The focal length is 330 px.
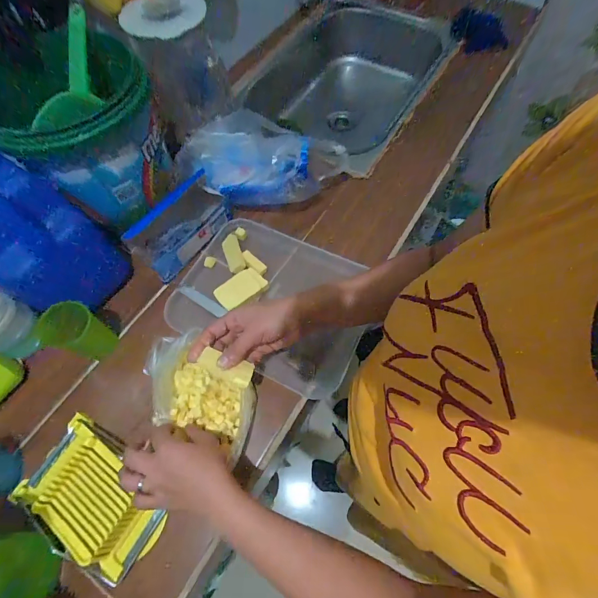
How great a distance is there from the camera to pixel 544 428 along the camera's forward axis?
0.633ft

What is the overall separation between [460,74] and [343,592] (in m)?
1.00

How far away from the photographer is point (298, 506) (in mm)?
1217

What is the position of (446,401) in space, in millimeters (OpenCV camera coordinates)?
(112, 78, 251)

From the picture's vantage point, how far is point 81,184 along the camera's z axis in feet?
1.55

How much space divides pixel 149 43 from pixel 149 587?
0.77 metres

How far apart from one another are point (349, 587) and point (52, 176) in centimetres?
58.8

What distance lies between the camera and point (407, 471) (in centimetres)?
25.7

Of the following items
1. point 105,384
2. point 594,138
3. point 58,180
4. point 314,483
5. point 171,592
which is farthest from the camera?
point 314,483

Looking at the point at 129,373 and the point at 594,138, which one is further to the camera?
the point at 129,373

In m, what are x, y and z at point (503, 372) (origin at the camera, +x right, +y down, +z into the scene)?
(0.138, 0.050, 0.224)

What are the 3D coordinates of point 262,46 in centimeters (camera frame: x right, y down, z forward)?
(-6.9, -48.1, 63.4)

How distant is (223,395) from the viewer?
0.47 m

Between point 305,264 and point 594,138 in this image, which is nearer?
point 594,138

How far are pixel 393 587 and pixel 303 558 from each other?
0.08m

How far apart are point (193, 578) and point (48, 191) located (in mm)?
541

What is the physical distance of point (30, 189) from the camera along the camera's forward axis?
0.44 m

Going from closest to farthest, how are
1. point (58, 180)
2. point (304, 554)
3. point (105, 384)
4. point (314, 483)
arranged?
point (304, 554), point (58, 180), point (105, 384), point (314, 483)

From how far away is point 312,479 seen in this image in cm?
123.0

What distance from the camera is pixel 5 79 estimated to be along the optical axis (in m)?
0.47

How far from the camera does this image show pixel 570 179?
9.20 inches

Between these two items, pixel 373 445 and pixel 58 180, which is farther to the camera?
pixel 58 180

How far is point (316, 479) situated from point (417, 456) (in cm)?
112.5
